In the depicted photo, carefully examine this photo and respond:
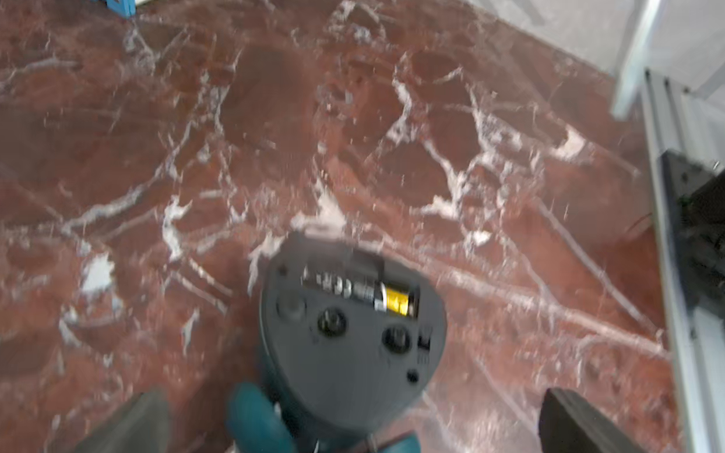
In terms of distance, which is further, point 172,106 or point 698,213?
point 698,213

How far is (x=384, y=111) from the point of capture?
354 millimetres

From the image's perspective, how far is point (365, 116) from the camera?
342mm

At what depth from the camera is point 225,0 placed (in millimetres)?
383

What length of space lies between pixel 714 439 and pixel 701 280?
0.386 feet

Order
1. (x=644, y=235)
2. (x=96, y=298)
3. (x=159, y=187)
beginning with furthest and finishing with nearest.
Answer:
(x=644, y=235) → (x=159, y=187) → (x=96, y=298)

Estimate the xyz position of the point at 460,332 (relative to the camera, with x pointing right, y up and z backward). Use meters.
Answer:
(0.060, -0.060, -0.251)

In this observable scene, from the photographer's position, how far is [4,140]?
231 millimetres

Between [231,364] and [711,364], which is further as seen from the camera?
[711,364]

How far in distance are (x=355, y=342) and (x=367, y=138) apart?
0.195 metres

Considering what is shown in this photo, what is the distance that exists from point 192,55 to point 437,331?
11.51 inches

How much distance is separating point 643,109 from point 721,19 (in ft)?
0.559

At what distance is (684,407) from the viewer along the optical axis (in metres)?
0.268

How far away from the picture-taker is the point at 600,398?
0.254 meters

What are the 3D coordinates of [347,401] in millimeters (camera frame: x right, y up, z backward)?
(-6, -62, -156)

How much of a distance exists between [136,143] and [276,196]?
0.100 metres

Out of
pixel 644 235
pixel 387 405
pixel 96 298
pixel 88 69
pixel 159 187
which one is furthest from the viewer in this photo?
pixel 644 235

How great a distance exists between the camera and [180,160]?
26.0 cm

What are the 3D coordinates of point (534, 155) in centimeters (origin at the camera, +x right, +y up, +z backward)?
(16.6, 6.6, -38.2)

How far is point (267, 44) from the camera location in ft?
1.189

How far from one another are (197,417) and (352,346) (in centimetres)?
8.2

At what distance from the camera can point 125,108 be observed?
0.891 ft
